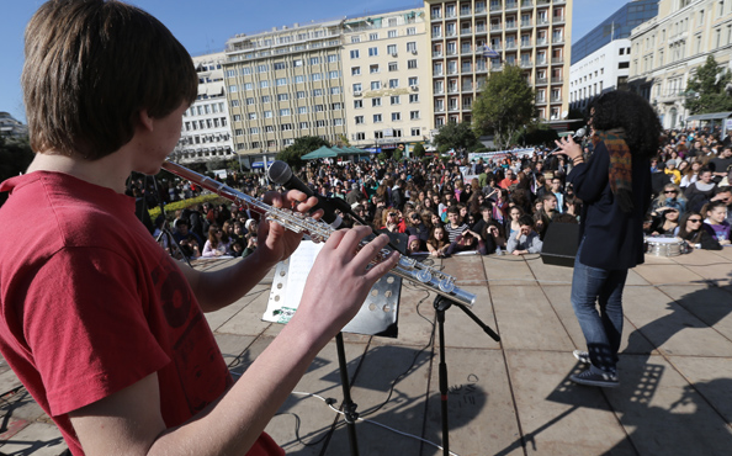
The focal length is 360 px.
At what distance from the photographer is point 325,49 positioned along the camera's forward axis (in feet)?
185

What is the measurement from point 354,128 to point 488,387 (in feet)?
190

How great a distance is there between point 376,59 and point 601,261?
58739 mm

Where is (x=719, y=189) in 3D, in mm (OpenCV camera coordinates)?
(8286, -914, 8686)

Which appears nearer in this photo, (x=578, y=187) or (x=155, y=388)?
(x=155, y=388)

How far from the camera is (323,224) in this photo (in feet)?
5.51

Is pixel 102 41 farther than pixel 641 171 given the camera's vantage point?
No

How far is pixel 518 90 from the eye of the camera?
4257cm

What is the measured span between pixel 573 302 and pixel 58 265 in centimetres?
361

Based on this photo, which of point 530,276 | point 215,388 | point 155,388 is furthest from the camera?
point 530,276

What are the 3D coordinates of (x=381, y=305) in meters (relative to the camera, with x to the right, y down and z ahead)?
(0.11, 0.54, 2.56)

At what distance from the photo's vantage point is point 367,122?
57682 mm

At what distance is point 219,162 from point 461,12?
41.9m

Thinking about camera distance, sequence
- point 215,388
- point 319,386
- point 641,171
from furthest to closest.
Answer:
1. point 319,386
2. point 641,171
3. point 215,388

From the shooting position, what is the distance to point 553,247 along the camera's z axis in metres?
5.97

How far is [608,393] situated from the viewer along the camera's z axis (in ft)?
10.7

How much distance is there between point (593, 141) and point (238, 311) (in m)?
4.89

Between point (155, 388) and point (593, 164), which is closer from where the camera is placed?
point (155, 388)

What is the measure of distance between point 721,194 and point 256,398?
33.1 ft

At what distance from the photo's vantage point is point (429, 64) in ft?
179

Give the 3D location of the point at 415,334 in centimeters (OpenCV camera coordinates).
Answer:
(60, 129, 438)

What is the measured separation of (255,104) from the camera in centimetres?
6058

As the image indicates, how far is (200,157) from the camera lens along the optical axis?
63.9m
